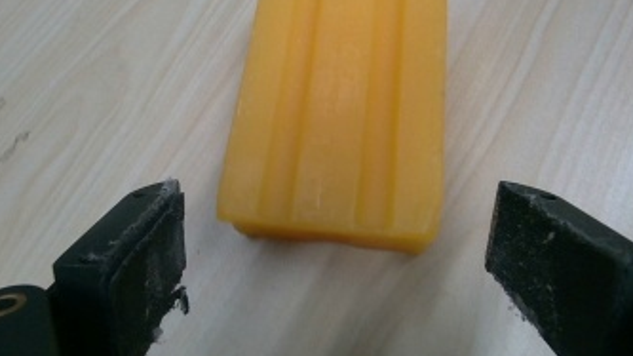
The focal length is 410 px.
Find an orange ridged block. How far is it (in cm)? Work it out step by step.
Position in the image: (331, 174)
Opposite edges: (241, 86), (442, 108)
Size in pixels = √((442 - 241)² + (108 - 86)²) = 202 px
Real size ≈ 6.8 cm
Distance = focal length · real size / size in pixels = 410 · 6.8 / 202 = 13.8 cm
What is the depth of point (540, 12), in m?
0.172
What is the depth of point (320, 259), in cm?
15.2
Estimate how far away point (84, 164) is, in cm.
18.3
